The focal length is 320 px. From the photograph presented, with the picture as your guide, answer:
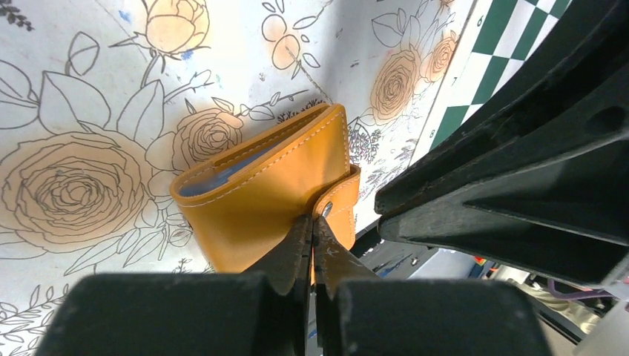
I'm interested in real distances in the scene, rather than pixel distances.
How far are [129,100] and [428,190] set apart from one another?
0.100 metres

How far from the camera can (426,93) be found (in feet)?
0.644

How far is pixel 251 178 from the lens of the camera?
113mm

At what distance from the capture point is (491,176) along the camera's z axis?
0.100 meters

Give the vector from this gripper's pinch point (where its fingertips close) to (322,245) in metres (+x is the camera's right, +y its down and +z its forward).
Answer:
(0.004, 0.002, -0.046)

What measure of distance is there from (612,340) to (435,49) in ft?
3.520

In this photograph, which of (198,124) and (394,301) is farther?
(198,124)

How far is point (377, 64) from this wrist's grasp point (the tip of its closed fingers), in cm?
8.1

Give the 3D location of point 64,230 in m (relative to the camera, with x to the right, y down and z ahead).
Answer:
(-0.076, 0.015, 0.096)

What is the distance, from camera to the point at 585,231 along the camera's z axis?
0.101m

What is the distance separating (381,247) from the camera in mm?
276

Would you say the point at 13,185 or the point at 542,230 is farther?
the point at 542,230

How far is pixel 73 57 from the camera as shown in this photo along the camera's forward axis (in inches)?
3.01

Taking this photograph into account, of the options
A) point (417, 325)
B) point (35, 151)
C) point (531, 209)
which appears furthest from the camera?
point (531, 209)

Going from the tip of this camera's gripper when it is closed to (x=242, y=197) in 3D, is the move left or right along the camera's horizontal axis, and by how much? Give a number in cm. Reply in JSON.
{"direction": "left", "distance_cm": 2.4}

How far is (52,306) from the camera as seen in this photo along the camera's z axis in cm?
10.6

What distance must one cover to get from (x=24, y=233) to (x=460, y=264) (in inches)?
24.93

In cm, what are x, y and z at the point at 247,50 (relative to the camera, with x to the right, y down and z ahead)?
(-2.3, -4.3, 10.5)

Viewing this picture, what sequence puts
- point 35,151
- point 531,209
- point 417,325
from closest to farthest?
point 417,325
point 35,151
point 531,209

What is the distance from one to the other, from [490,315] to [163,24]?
0.319 feet

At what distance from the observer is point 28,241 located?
91 mm

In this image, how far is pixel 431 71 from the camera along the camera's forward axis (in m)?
0.187

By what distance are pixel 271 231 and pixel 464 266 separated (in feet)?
2.042

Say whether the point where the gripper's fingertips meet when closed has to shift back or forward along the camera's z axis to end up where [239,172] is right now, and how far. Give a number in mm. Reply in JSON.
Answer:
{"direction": "back", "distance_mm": 38}

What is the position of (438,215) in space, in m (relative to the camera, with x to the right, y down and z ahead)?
(0.045, 0.013, 0.118)

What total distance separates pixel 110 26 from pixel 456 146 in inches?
4.53
